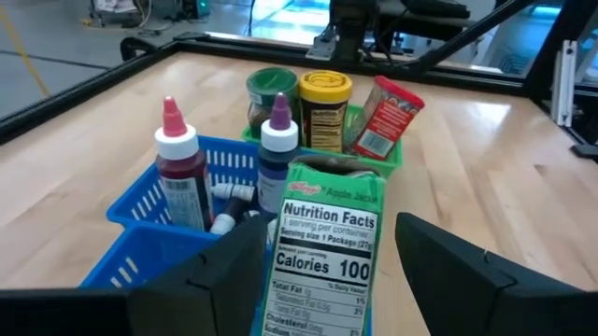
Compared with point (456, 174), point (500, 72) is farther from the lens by 29.2 centimeters.
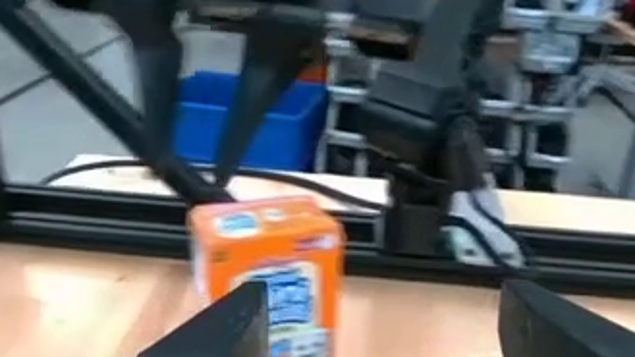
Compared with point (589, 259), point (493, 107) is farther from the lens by 155.5 centimeters.
